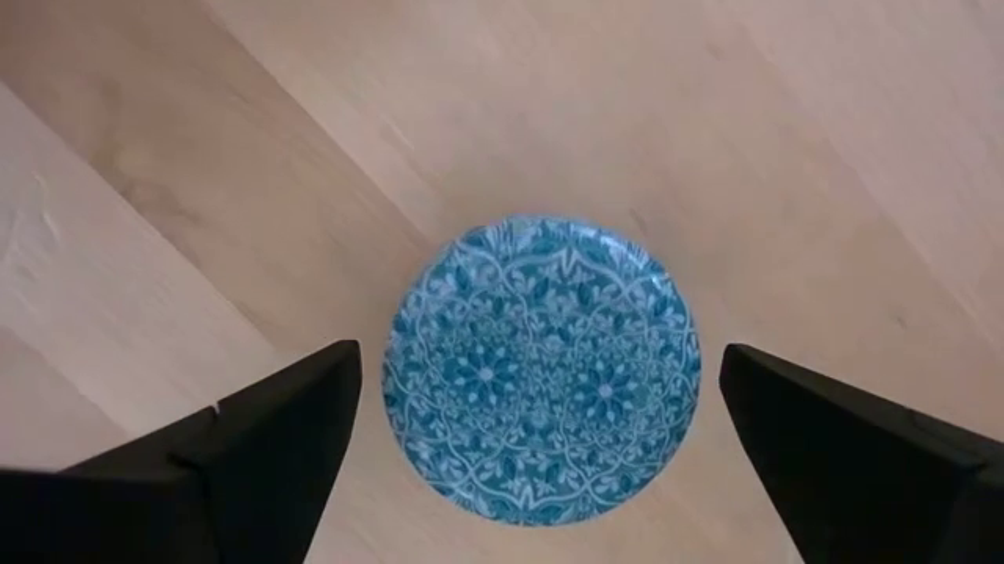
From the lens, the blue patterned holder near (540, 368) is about 95 millimetres away.
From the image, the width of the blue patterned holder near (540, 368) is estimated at 60 millimetres.
